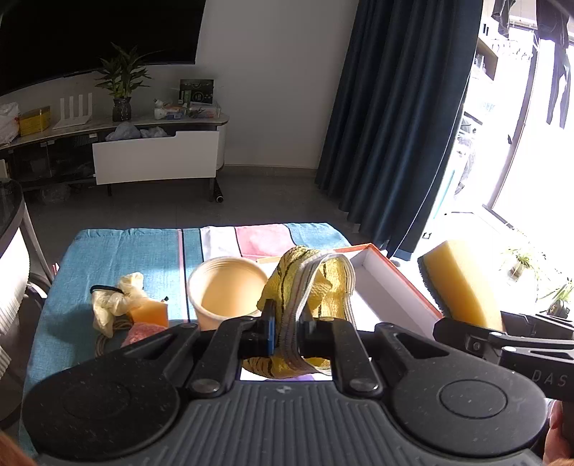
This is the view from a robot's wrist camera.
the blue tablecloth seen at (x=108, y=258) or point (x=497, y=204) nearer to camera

the blue tablecloth seen at (x=108, y=258)

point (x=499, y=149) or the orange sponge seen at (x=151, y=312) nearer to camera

the orange sponge seen at (x=151, y=312)

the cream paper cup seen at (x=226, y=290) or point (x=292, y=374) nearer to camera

point (x=292, y=374)

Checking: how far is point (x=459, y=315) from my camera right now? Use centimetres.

14.1 cm

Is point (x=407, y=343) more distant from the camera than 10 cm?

nope

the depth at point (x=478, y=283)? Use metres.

0.141 m

